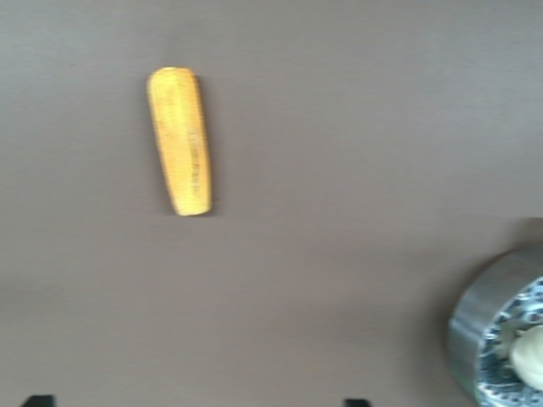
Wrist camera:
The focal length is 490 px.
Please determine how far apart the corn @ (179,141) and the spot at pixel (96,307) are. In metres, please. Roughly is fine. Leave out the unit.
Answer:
0.23
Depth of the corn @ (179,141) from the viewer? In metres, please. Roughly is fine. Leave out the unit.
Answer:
0.50
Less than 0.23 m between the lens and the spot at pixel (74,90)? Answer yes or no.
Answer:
No.
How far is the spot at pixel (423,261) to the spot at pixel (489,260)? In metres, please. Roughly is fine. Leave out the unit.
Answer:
0.08
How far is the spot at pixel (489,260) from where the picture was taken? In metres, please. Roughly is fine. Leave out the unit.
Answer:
0.60
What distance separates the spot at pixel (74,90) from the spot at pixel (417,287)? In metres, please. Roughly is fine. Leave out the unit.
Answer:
0.46
